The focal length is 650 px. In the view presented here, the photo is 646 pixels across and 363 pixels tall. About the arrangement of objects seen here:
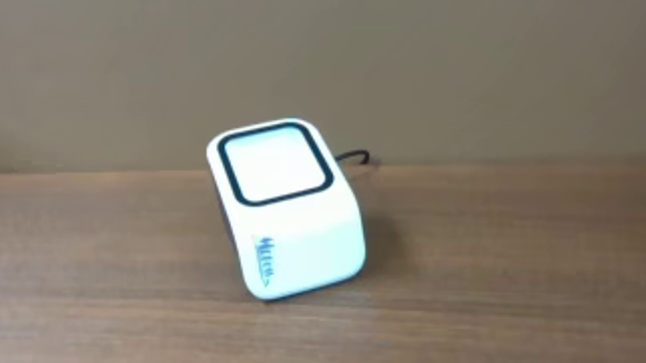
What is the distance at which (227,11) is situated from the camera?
60.0 centimetres

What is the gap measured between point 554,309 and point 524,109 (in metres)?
0.235

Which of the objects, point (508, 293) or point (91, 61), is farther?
point (91, 61)

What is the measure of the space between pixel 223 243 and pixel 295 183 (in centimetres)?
10.5

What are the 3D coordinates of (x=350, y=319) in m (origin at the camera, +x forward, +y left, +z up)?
(0.420, -0.017, -0.089)

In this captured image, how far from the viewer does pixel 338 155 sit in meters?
0.646

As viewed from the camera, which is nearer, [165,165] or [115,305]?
[115,305]

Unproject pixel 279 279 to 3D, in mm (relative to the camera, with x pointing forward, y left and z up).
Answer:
(442, 29, -67)

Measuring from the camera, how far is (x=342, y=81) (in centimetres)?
61.0

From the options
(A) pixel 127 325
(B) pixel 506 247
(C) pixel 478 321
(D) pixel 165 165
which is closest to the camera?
(C) pixel 478 321

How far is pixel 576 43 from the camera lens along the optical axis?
55.3cm

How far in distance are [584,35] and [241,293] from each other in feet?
1.164

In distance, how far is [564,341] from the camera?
1.245 feet

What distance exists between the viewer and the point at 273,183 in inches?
18.07

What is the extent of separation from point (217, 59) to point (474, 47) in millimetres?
239

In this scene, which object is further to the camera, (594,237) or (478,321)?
(594,237)

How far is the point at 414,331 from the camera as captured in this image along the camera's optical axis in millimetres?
402

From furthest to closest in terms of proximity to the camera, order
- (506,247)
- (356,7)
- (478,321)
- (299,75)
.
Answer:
(299,75) > (356,7) > (506,247) > (478,321)

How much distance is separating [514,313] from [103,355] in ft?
0.862

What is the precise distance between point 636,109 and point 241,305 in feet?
1.251

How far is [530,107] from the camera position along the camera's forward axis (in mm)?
587

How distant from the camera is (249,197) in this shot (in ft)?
1.473

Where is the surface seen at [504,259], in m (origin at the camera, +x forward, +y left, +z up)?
(0.463, -0.128, -0.055)
